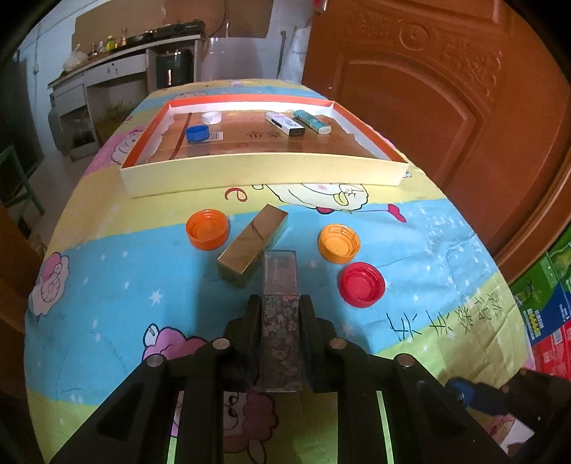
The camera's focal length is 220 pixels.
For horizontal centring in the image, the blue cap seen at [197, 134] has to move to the right.
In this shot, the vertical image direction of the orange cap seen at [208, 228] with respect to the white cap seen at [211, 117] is down.
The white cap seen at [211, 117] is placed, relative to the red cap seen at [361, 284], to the left in this shot.
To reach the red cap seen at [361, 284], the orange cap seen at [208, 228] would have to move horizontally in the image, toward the right.
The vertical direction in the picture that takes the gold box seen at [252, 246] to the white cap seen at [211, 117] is up.
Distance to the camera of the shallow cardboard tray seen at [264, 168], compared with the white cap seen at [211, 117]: closer.
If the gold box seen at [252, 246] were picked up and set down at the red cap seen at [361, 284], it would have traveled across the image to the right.
